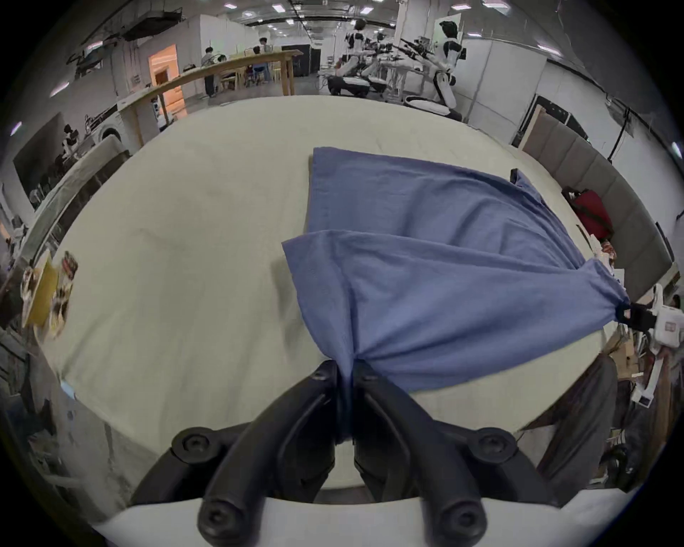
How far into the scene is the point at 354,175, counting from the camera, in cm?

24.9 centimetres

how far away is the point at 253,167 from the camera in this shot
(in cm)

27.7 centimetres

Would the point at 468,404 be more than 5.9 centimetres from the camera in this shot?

Yes

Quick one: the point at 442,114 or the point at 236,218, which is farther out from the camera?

The point at 442,114

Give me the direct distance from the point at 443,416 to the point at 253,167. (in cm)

40.1 centimetres

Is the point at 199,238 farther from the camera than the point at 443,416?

Yes

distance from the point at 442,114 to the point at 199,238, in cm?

265.0 centimetres

